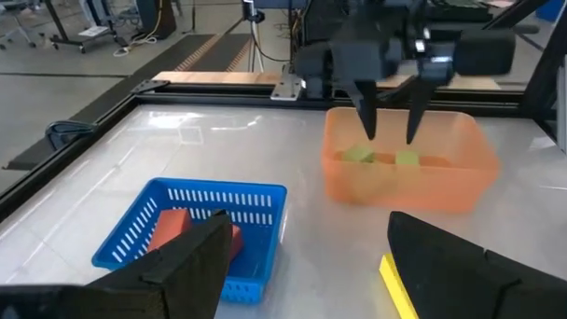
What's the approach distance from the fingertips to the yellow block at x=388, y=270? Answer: Approx. 128 millimetres.
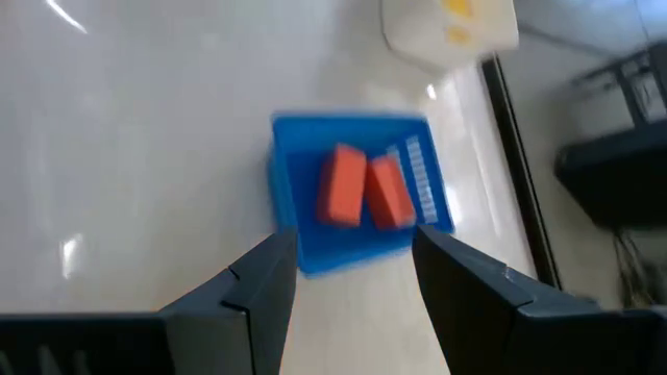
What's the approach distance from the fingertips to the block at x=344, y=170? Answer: Approx. 176 millimetres.
